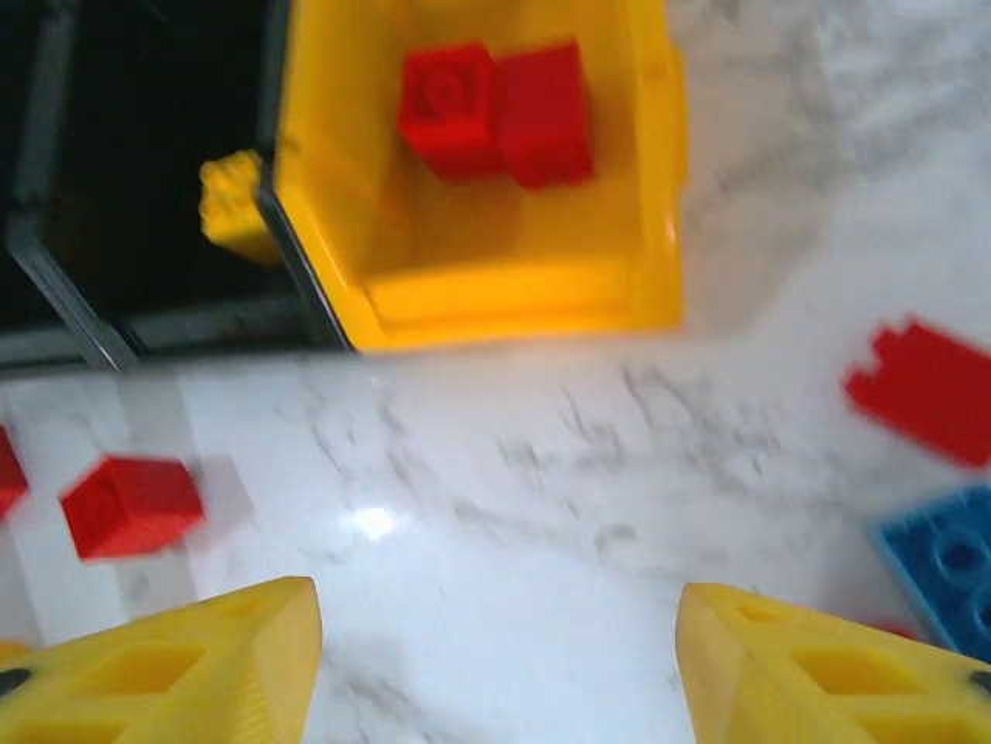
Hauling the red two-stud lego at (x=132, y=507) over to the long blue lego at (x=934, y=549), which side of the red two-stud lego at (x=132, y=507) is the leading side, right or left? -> right
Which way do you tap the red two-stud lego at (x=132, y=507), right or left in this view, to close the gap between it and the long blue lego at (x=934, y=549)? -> right
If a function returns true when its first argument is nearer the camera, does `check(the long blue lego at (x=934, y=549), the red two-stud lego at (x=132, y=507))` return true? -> yes
